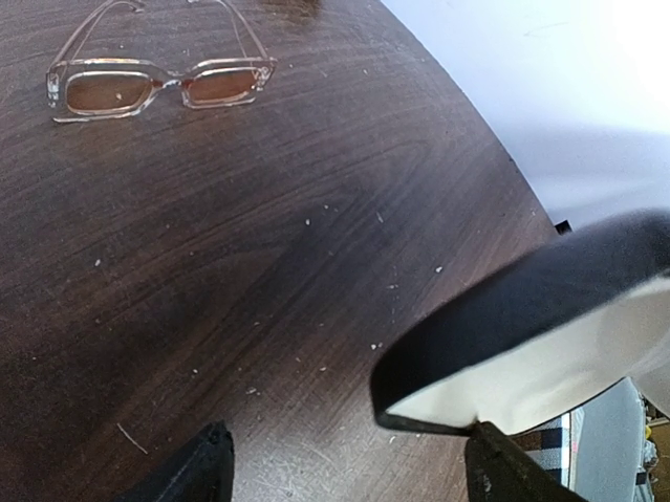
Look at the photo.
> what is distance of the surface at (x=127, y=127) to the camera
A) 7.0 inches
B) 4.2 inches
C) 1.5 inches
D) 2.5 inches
A
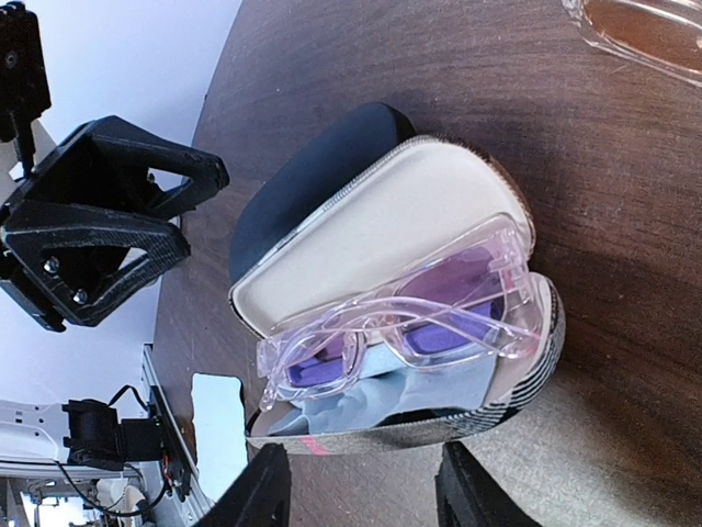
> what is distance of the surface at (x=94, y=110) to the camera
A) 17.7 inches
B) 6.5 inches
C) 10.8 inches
A
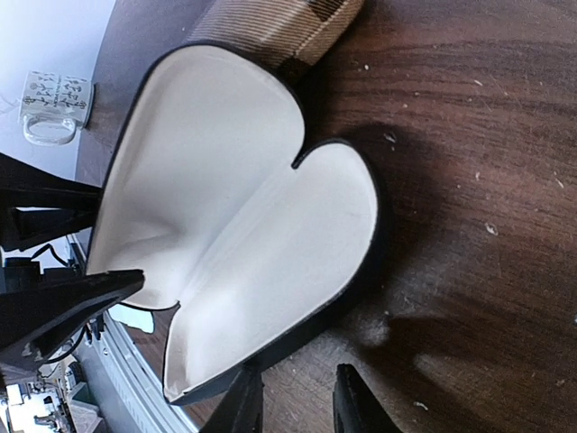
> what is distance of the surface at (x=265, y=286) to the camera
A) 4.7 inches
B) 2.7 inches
A
